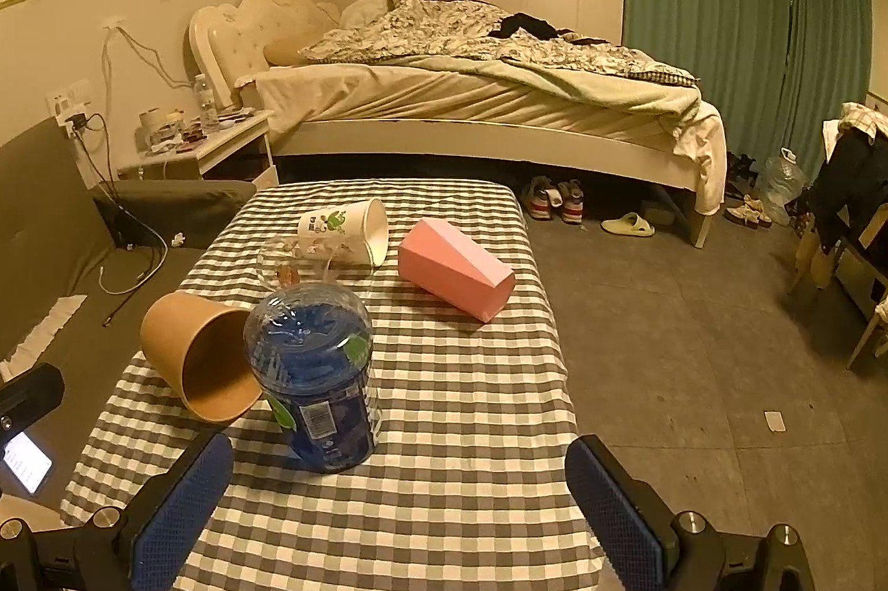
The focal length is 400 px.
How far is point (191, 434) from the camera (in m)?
0.274
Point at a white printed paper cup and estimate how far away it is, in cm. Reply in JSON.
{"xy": [363, 218], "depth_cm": 37.7}
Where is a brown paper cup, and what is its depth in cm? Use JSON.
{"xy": [191, 335], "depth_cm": 23.8}
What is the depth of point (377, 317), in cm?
36.4
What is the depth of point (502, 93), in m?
1.208
